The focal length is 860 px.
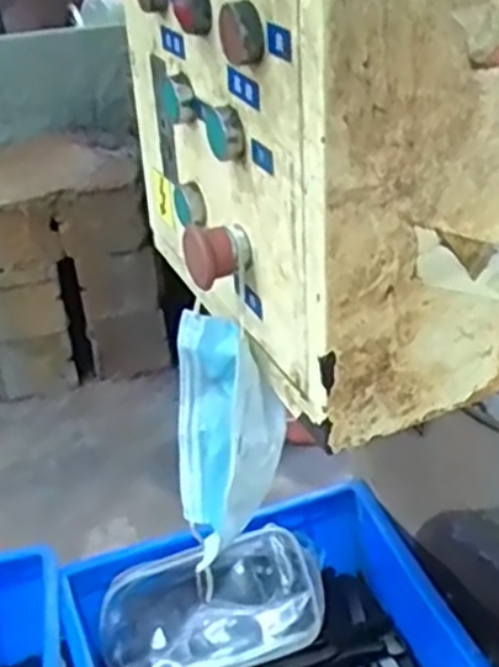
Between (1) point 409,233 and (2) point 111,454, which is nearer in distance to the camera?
(1) point 409,233

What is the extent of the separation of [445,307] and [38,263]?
1.667 metres

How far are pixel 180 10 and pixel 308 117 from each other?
4.99 inches

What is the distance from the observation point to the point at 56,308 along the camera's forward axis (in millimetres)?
2131

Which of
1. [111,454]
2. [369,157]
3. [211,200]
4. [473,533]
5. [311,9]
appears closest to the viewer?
[311,9]

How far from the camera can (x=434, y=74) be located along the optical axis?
383mm

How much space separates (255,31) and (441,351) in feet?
0.647

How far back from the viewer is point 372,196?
400 mm

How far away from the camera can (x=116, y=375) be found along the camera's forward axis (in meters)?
2.262

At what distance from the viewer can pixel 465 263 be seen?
17.57 inches

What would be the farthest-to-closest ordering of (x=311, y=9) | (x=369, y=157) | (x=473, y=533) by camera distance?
(x=473, y=533)
(x=369, y=157)
(x=311, y=9)

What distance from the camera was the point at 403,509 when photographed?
80.1cm

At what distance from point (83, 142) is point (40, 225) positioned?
0.281 metres

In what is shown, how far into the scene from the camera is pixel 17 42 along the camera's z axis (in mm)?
2398

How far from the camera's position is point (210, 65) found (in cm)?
47.9

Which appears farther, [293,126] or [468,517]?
[468,517]

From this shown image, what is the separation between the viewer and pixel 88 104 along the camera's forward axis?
2.490m

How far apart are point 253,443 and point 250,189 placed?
15.5 centimetres

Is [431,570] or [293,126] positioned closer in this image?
[293,126]

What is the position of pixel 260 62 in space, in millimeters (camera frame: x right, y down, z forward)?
(5, -131, 415)

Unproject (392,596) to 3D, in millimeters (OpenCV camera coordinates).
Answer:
(131, 240, 787)

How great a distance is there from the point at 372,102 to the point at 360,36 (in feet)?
0.098

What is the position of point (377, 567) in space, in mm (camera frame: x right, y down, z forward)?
(119, 217, 800)
